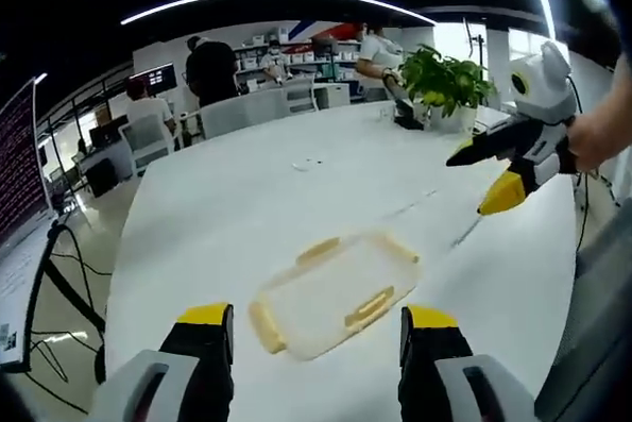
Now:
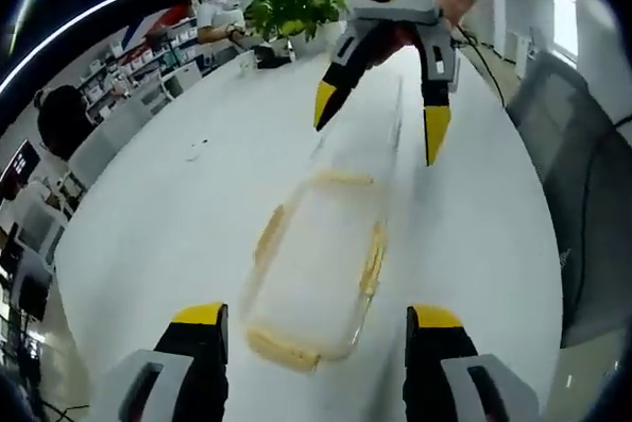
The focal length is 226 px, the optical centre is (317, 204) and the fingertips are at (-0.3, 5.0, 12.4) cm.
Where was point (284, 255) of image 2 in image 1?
[318, 273]
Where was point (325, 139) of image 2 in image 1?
[406, 210]
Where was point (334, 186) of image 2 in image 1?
[385, 247]
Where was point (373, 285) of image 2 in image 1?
[359, 327]
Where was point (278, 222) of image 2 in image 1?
[330, 248]
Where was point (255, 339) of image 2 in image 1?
[255, 310]
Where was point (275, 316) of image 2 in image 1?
[281, 305]
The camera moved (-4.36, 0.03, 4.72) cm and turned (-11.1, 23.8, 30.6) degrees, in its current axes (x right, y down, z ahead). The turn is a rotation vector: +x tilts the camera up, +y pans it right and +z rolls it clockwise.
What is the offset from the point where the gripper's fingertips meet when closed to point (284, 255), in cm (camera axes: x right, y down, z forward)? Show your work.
In image 1: (318, 273)
Lens distortion: too large to triangulate
Depth by eye ≈ 21.6 cm
Right of the camera ≈ -3.3 cm
Down from the camera ≈ 5.0 cm
Offset = (right, down, depth) - fingertips = (-3.3, 5.0, 21.6) - (-0.3, 5.0, 12.4) = (-3.0, 0.0, 9.2) cm
Between the fingers? no
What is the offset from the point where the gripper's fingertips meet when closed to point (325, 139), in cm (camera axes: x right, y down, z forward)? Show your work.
In image 1: (406, 210)
Lens distortion: too large to triangulate
Depth by eye ≈ 32.0 cm
Right of the camera ≈ 1.1 cm
Down from the camera ≈ -9.4 cm
Offset = (right, down, depth) - fingertips = (1.1, -9.4, 32.0) - (-0.3, 5.0, 12.4) = (1.4, -14.4, 19.6) cm
Between the fingers? no
